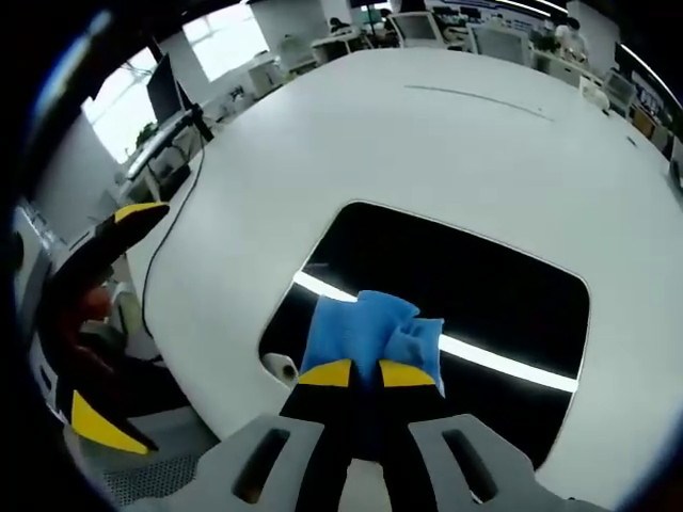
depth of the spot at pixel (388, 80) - 373 millimeters
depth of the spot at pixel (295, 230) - 201 millimeters
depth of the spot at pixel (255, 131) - 370 millimeters
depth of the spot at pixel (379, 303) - 121 millimeters
